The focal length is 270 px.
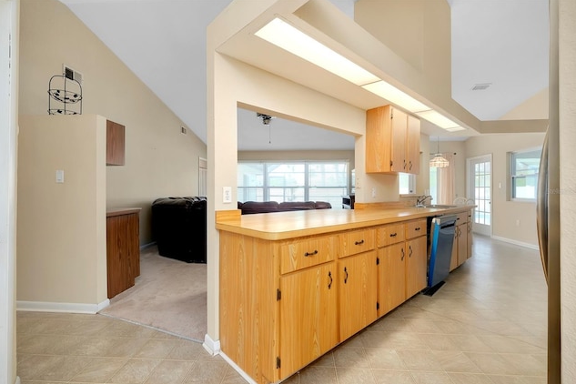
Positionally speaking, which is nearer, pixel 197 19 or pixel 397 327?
pixel 397 327

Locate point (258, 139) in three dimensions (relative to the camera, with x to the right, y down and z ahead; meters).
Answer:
(-0.87, -1.55, 7.88)

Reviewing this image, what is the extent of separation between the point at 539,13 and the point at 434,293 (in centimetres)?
338

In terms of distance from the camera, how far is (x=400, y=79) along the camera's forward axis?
2253 mm

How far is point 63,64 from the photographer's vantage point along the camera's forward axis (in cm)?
348

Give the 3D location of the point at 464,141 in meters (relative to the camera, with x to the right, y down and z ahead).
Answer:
(4.85, -1.39, 7.33)

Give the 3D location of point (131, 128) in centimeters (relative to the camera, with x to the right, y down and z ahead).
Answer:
(-281, -114, 476)

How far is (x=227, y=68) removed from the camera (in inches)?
73.6

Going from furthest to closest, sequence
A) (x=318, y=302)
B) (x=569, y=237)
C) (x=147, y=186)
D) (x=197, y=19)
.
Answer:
(x=147, y=186) > (x=197, y=19) > (x=318, y=302) > (x=569, y=237)

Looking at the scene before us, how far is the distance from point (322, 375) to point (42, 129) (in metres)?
3.13

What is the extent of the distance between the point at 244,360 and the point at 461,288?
273 centimetres

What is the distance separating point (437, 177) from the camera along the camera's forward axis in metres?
7.44

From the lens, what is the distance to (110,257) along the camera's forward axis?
2739 mm

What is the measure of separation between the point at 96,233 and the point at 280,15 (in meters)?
2.45

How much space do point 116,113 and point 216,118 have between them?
11.7ft

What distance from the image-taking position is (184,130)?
6.68 meters

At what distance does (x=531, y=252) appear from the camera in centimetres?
490

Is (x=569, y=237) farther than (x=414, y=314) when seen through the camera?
No

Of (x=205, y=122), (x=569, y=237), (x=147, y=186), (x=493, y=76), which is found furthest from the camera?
(x=205, y=122)

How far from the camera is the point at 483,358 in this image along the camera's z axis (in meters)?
1.80

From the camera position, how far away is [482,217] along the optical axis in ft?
22.3

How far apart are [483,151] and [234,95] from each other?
6.99m

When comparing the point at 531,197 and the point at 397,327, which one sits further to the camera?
the point at 531,197
